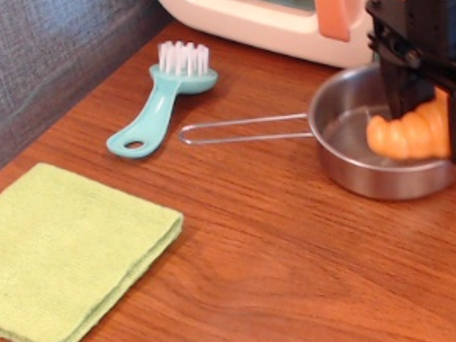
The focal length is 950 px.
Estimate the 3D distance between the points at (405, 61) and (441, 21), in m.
0.054
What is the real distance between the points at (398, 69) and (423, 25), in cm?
4.3
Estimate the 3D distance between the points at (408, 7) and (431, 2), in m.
0.019
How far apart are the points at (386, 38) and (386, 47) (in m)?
0.007
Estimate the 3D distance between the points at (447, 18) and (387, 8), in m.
0.055
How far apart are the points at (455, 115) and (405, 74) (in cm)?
4.3
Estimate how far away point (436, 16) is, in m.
0.445
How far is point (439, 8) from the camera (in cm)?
43.9
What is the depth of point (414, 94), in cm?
51.9
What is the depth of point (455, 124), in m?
0.483
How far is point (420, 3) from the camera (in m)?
0.448
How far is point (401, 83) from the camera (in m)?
0.505
